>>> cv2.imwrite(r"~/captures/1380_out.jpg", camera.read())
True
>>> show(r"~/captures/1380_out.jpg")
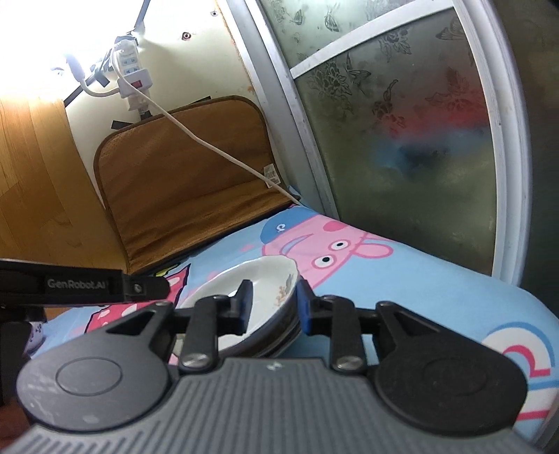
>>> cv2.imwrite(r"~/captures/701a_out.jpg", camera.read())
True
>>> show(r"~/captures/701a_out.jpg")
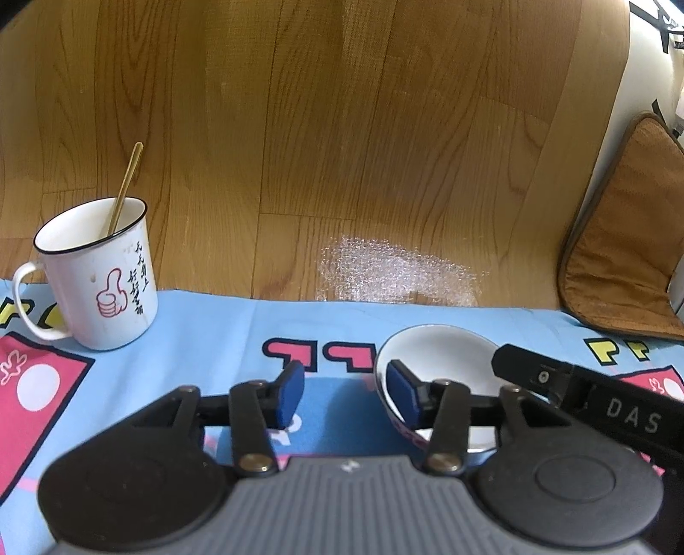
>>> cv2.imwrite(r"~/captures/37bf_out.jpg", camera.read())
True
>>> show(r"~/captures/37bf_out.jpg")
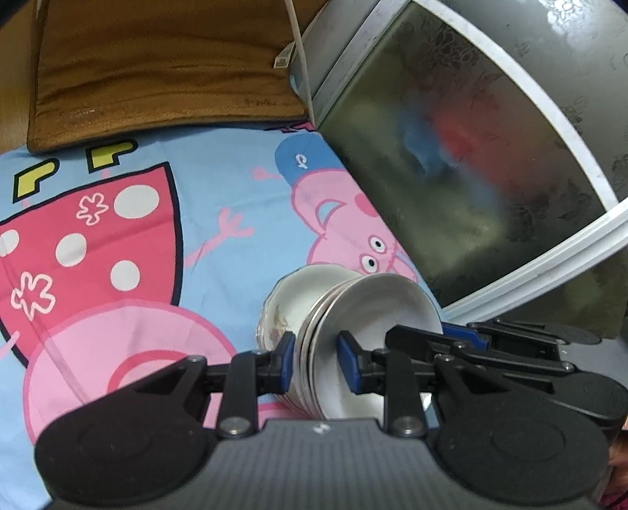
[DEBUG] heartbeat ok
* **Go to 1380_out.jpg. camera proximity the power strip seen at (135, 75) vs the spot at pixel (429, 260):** spot at pixel (429, 260)
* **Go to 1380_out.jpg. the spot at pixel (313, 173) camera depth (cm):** 58.2
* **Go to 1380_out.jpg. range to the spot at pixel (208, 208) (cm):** 53.7
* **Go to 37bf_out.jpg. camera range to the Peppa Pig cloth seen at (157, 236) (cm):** 20.0
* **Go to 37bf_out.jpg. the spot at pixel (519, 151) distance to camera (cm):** 29.1
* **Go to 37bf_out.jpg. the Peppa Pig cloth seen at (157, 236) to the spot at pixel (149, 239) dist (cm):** 0.7
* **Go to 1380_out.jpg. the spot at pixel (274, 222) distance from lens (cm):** 41.0
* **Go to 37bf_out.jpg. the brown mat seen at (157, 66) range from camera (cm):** 24.7
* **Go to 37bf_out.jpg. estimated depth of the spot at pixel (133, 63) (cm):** 22.2
